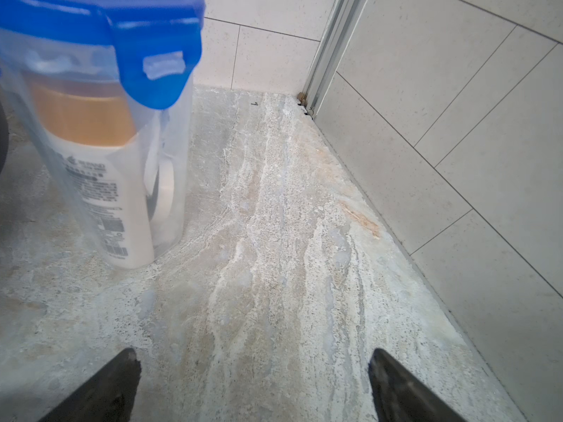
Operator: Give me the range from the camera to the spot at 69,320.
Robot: I'd say 12.7 cm.
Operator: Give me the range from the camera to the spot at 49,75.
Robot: I'd say 6.5 cm.
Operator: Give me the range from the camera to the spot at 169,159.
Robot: I'd say 13.1 cm.
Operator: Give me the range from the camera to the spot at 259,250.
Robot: I'd say 21.2 cm.
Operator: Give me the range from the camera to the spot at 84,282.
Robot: I'd say 14.3 cm.
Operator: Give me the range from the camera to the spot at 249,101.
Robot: I'd say 37.7 cm.
